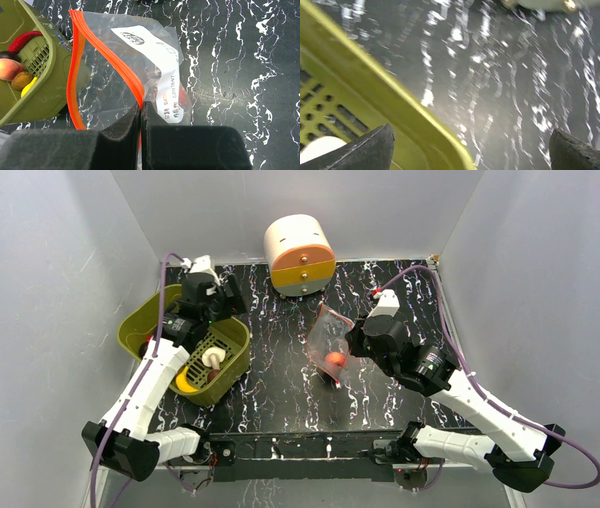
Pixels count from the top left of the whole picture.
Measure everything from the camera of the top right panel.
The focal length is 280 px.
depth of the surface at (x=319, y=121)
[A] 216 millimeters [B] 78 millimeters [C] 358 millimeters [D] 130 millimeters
C
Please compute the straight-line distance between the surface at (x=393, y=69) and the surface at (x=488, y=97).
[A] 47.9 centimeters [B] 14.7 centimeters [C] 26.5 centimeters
B
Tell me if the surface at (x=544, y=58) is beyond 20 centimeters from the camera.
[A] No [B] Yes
B
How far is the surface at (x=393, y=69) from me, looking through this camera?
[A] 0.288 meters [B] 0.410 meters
B
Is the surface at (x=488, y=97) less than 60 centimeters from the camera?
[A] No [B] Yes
B
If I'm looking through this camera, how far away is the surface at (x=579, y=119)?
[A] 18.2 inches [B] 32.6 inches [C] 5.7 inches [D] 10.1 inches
A
